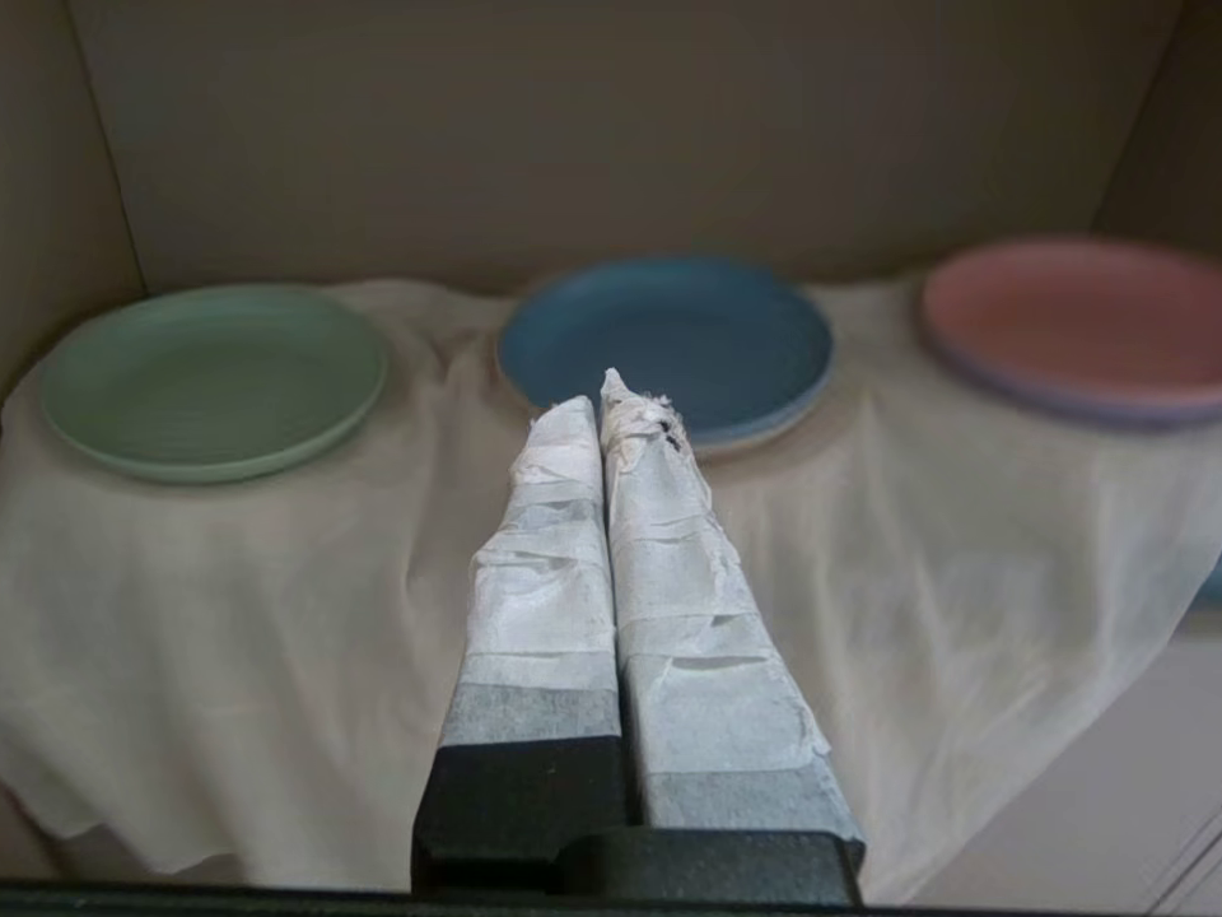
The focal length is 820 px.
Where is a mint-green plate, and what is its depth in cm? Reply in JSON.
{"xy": [213, 377], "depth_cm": 52.0}
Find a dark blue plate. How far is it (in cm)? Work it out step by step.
Location: (667, 347)
Endpoints: (520, 306), (825, 378)
Size in the image = √((825 - 520)² + (378 - 306)²) = 313 px
Physical size ≈ 19.2 cm
Distance from the camera = focal length × physical size / size in the image = 820 × 19.2 / 313 = 50.3 cm
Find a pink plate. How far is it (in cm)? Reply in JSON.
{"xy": [1113, 322], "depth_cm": 54.3}
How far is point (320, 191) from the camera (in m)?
0.67
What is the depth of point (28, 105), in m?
0.52
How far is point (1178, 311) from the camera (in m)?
0.54
